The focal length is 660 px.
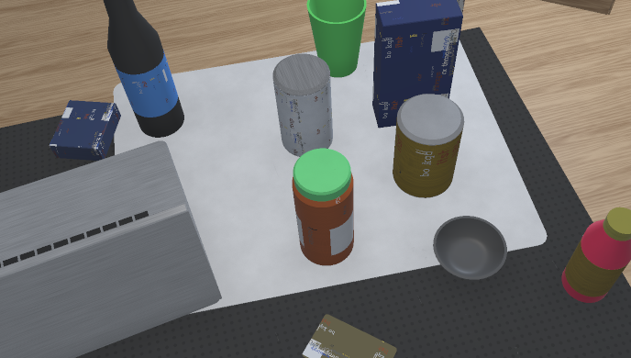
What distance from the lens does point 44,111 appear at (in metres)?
1.875

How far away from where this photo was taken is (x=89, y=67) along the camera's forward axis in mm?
1969

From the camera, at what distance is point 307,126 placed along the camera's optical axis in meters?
0.787

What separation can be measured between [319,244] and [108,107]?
1.176ft

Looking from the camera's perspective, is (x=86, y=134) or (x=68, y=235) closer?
(x=68, y=235)

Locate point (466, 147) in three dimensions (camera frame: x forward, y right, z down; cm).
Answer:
(83.9, 19.2, -4.0)

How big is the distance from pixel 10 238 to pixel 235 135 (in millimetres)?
294

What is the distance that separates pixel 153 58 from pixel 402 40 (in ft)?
0.939

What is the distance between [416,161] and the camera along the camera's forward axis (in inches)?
29.06

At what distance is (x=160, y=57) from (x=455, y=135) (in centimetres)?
35.4

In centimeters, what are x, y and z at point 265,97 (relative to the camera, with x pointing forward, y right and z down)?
(90.5, -6.8, -11.0)

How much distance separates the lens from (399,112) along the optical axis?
28.96 inches

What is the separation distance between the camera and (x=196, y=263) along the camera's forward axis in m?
0.621

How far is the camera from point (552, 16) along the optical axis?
200.3 centimetres

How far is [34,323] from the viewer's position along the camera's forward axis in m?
0.593

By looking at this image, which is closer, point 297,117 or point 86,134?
point 297,117
